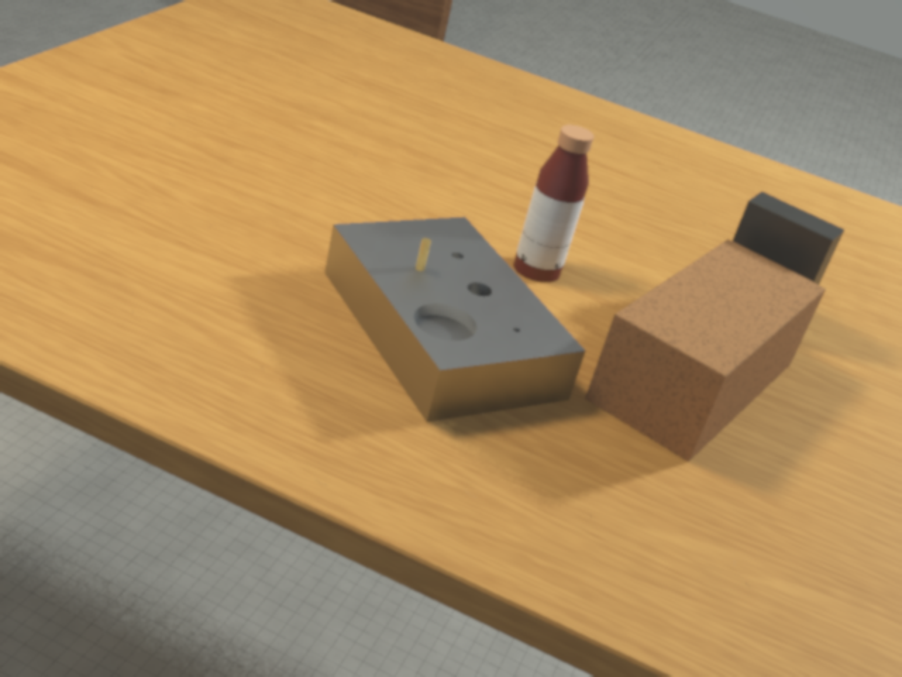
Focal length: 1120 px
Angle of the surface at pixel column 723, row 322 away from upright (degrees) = 90
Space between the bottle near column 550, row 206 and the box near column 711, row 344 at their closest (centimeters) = 11.8
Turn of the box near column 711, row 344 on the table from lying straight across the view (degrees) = 53
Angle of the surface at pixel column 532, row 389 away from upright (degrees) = 0
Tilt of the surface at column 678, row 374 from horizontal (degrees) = 90
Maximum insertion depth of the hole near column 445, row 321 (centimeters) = 1.1
